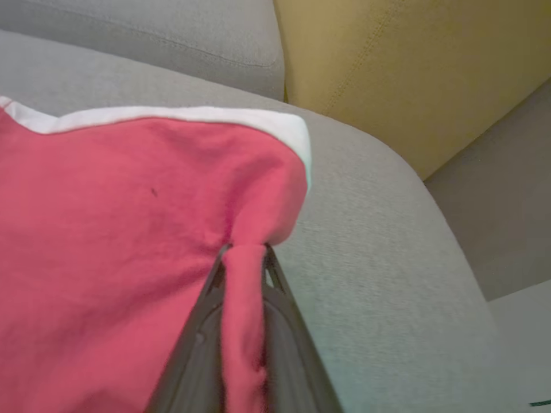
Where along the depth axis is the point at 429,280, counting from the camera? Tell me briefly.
About 9.1 in from the camera.

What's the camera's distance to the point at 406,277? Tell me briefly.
About 8.6 in from the camera.

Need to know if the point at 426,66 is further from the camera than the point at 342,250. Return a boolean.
true

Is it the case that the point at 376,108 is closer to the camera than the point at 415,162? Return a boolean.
true

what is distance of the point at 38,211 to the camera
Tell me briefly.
Looks like 5.0 in.

